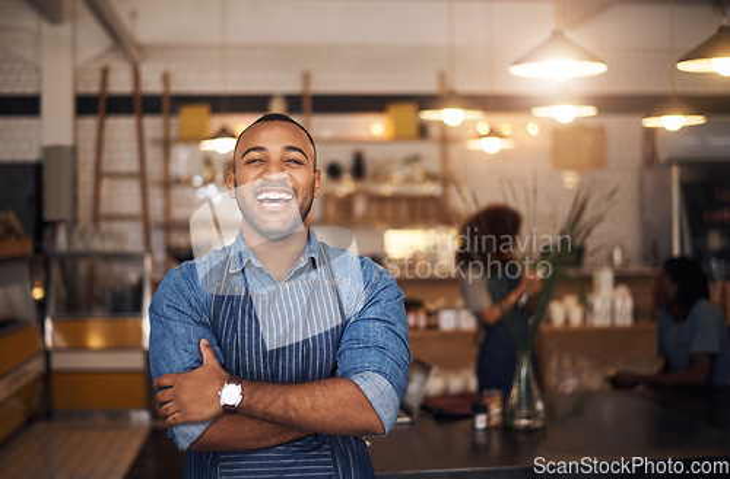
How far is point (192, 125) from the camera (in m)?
7.340
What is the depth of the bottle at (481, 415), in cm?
273.4
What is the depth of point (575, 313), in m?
5.676
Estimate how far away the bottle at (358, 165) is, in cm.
746.9
